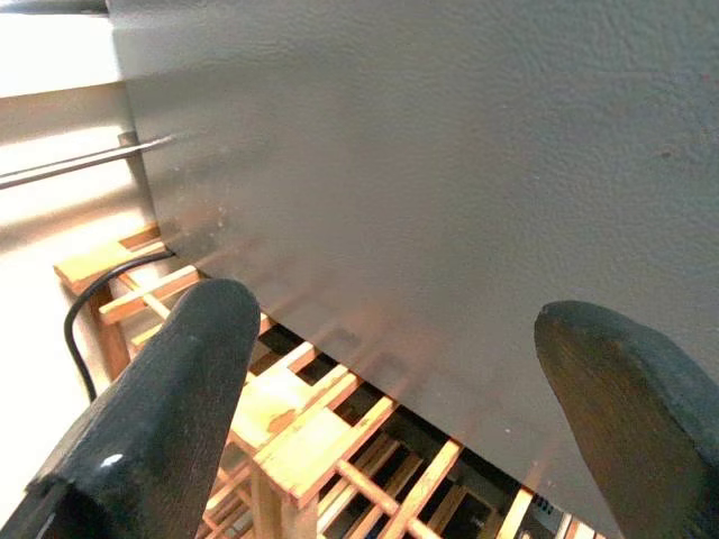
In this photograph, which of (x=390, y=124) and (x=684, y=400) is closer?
(x=684, y=400)

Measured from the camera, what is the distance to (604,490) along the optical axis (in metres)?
0.080

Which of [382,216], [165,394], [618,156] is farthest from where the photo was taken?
[382,216]

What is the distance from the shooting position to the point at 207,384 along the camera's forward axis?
70 millimetres

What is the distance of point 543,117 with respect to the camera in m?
0.155

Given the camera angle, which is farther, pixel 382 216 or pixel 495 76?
pixel 382 216

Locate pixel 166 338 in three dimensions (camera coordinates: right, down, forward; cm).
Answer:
(-3.1, 0.9, 7.1)

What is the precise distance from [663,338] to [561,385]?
0.024 metres

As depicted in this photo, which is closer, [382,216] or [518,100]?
[518,100]

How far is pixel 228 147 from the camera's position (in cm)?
27.8

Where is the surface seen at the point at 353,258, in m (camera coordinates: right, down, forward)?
(-0.007, -0.011, 0.252)

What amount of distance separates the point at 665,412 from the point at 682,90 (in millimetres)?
107

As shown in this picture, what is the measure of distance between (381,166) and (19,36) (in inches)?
10.37

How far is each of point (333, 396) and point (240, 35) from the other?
21.3 cm

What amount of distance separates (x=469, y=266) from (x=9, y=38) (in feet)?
1.048

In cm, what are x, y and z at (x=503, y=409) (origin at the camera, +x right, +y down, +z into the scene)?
(7.0, 6.6, 23.1)

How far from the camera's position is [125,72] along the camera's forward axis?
31.1 centimetres

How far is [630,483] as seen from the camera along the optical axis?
7.2 cm

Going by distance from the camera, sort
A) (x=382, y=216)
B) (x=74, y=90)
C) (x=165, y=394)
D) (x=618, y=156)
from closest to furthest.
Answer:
(x=165, y=394)
(x=618, y=156)
(x=382, y=216)
(x=74, y=90)

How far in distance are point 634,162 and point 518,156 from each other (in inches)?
1.49

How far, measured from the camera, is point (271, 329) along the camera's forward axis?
35.0 centimetres

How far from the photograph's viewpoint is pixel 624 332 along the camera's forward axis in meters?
0.076

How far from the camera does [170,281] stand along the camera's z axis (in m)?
0.374
